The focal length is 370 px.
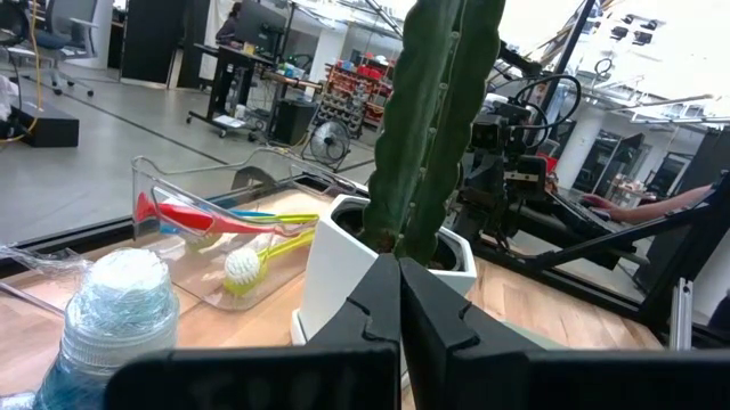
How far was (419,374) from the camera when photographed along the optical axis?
8.0 cm

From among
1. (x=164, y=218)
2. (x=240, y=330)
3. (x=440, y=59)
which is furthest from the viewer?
(x=164, y=218)

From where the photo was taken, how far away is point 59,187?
1.84 metres

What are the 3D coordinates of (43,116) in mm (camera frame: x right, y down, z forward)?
(-2031, -575, 2289)

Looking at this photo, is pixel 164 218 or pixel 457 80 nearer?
pixel 457 80

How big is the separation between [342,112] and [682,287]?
3670 mm

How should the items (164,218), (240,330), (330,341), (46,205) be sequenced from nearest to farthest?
1. (330,341)
2. (240,330)
3. (164,218)
4. (46,205)

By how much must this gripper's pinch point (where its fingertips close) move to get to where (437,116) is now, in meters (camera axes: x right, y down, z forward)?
(0.038, -0.082, 0.145)

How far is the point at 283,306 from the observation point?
0.33m

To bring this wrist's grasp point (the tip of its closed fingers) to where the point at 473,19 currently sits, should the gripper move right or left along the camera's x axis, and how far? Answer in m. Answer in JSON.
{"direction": "right", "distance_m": 0.057}

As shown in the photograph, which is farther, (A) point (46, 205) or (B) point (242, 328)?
(A) point (46, 205)

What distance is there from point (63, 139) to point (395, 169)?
115.20 inches

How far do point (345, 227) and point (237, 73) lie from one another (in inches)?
157.31

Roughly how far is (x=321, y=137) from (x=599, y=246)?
313.3 cm

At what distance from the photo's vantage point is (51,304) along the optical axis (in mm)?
266

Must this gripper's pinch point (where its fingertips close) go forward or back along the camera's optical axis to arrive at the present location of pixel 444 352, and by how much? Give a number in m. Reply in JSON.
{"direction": "back", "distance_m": 0.047}

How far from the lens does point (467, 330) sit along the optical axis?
6.4cm

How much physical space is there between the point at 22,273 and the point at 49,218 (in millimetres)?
1748

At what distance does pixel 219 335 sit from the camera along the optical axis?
0.926 feet

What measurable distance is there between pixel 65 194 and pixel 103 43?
3.10m

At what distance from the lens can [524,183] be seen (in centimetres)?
73.6

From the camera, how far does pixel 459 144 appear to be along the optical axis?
267mm

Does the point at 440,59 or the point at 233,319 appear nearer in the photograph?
the point at 440,59

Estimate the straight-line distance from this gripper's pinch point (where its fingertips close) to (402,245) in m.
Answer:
0.18

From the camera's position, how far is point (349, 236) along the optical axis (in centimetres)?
30.1

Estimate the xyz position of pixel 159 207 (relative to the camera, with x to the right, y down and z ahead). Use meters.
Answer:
(-0.223, -0.001, 0.392)

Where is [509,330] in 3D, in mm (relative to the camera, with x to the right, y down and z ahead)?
(25, 22, 65)
